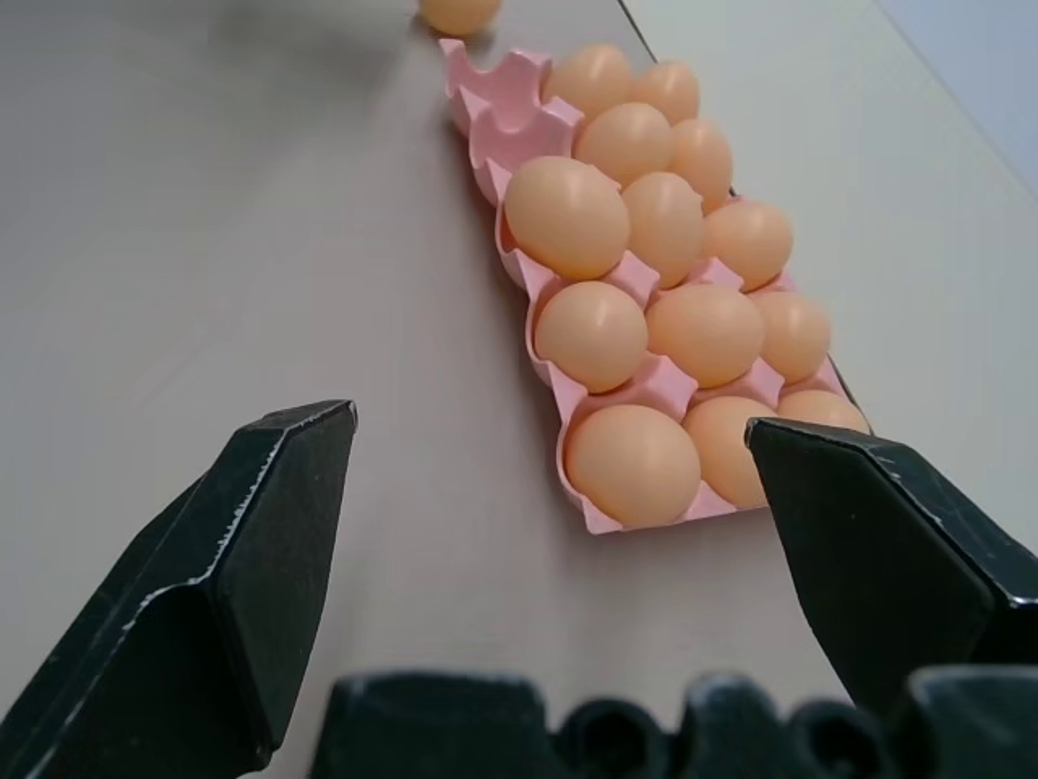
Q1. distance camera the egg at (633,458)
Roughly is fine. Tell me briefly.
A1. 20 cm or so.

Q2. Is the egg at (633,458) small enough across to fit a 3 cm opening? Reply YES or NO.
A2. NO

